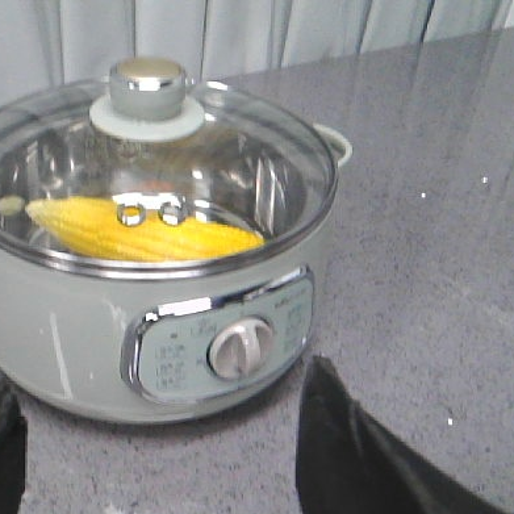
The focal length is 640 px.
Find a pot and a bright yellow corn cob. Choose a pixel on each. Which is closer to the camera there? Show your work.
Pot: pixel (117, 335), depth ≈ 33.6 cm
Bright yellow corn cob: pixel (86, 224), depth ≈ 43.6 cm
Compare the depths: 33.6 < 43.6
Answer: pot
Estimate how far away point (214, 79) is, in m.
0.869
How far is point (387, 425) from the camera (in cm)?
41.7
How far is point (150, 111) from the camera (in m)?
0.367
